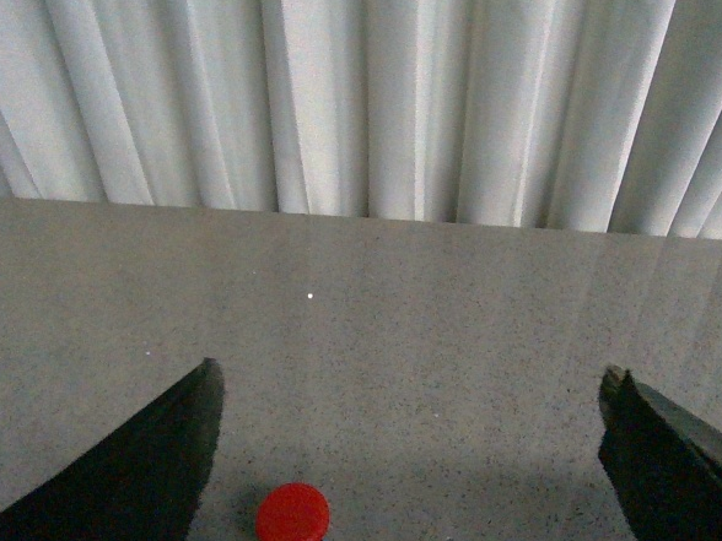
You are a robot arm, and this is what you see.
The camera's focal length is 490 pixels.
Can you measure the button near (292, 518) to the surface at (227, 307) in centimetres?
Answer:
32.4
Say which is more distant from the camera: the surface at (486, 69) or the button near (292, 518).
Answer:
surface at (486, 69)
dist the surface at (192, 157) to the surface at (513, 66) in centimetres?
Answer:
45.0
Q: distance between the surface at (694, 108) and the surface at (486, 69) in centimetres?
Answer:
24.8
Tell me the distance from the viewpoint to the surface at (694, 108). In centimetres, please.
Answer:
57.4
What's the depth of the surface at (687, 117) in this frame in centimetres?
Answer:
58.2
